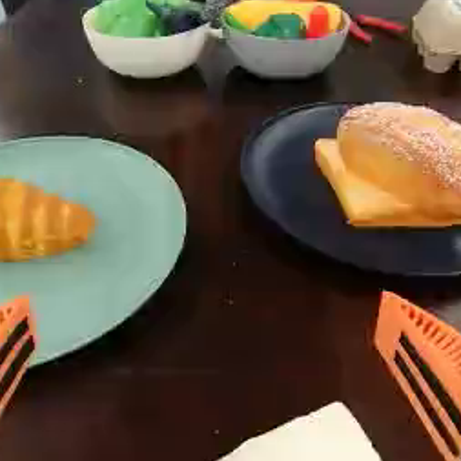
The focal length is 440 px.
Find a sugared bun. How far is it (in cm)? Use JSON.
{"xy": [410, 150], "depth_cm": 32.5}
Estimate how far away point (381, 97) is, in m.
0.535
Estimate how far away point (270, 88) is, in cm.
55.6
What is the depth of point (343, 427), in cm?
22.1
